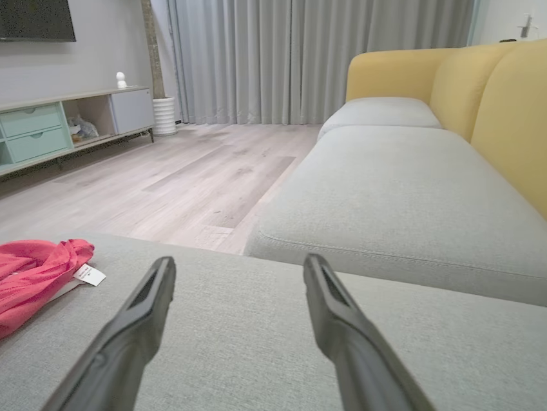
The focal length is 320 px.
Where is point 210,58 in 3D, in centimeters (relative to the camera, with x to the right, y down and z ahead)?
(-73.9, -169.1, 380.4)

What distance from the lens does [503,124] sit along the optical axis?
42.74 inches

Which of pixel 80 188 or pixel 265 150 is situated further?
pixel 265 150

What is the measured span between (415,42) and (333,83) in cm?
79.5

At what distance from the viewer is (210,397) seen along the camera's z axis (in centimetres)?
23.6

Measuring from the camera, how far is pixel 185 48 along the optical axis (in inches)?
150.71

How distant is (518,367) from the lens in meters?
0.279

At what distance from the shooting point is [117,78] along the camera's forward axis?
285.5 cm

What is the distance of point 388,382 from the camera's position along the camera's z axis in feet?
0.206

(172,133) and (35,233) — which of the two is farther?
(172,133)

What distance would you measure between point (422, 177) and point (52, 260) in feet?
2.533

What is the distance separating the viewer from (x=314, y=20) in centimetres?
341.5

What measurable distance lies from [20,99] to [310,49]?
270.6 centimetres

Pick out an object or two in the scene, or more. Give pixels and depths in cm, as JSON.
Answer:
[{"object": "curtains", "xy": [312, 46], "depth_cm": 349.9}]

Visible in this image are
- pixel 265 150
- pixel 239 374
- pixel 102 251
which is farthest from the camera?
pixel 265 150

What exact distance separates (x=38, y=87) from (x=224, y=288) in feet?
9.007

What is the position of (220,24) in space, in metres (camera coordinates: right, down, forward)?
(-0.590, -1.972, 3.647)

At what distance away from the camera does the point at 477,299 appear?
389 mm
